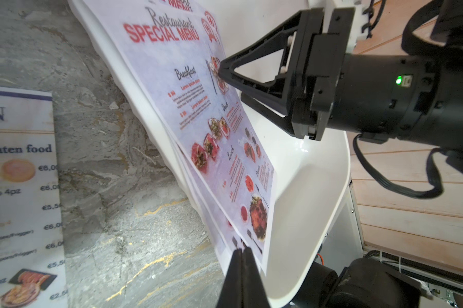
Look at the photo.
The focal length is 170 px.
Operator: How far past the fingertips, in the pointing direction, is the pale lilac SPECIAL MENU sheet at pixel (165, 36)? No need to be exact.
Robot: 7 cm in the pointing direction.
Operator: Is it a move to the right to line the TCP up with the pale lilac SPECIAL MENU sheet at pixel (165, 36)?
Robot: No
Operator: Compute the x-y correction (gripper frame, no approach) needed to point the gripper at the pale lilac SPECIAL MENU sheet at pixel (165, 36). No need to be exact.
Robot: Shift 5 cm to the left and 10 cm up.
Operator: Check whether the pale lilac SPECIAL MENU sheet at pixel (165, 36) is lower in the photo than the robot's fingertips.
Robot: No.
